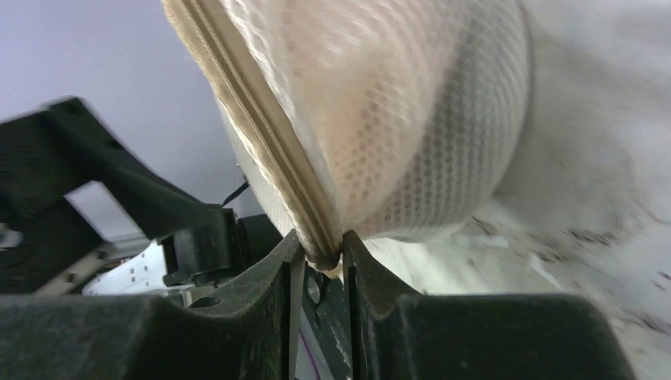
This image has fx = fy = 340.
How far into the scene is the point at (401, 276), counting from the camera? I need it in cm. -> 24.9
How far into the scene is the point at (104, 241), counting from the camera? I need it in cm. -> 21.8
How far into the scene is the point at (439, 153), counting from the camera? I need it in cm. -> 14.0
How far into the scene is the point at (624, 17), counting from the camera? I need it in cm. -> 11.4
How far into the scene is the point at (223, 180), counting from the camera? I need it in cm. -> 70.3
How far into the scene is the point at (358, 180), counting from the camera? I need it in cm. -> 13.7
